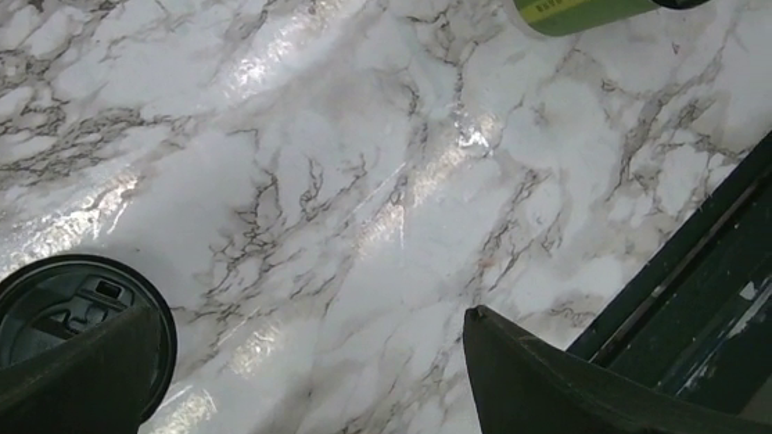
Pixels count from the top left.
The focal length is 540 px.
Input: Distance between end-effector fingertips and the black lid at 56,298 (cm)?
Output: About 16.8 cm.
